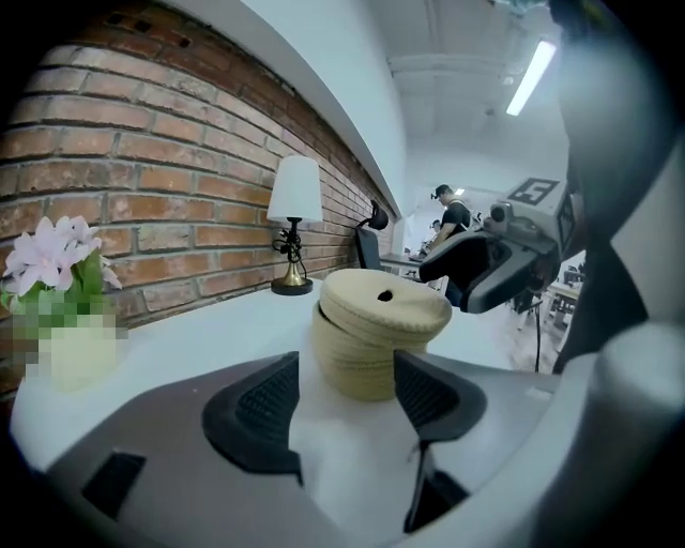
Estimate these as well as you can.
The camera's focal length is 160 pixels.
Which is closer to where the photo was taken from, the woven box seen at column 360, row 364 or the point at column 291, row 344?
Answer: woven box seen at column 360, row 364
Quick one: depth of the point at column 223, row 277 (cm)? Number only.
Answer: 36.2
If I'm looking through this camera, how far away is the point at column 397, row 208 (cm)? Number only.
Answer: 209.5
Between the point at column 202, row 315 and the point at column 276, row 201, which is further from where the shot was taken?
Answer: point at column 276, row 201
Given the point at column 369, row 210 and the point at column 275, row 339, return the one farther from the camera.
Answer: point at column 369, row 210
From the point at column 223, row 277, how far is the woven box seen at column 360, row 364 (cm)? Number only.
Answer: 40.4
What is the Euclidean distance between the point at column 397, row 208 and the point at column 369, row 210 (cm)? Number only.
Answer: 95.1
